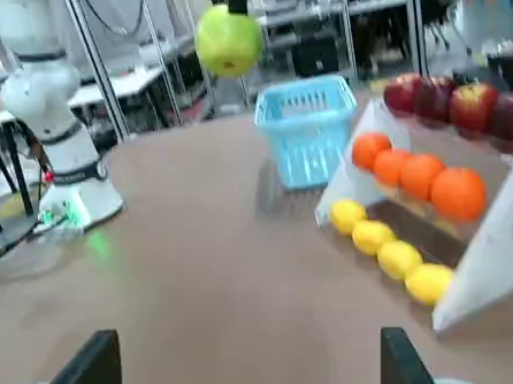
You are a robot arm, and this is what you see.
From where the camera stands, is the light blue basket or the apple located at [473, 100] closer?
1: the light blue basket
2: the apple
2: the apple
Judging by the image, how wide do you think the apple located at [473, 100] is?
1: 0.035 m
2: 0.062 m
2: 0.062 m
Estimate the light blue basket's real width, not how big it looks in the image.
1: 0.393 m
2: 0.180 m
2: 0.180 m
